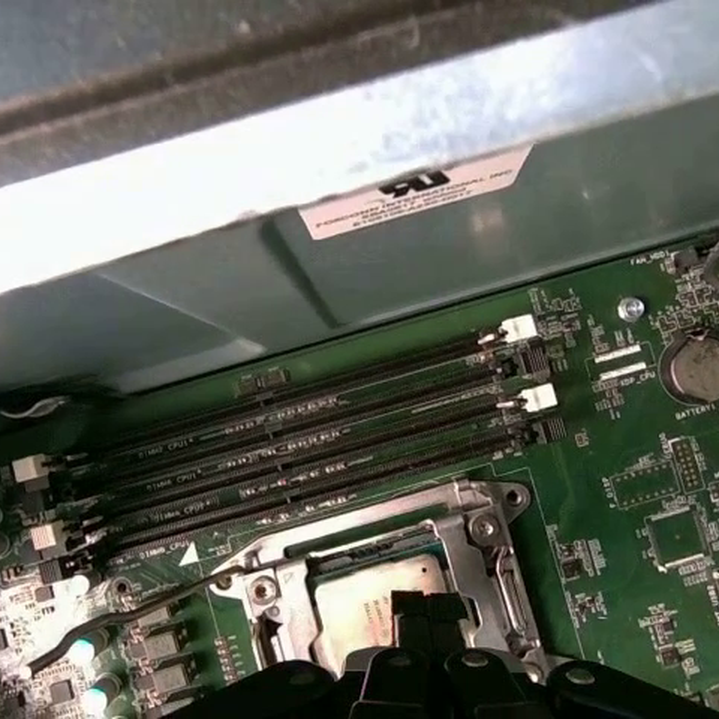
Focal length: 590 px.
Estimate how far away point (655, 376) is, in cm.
18.6
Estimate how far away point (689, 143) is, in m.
0.095
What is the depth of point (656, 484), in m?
0.184
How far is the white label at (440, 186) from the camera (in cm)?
7.9
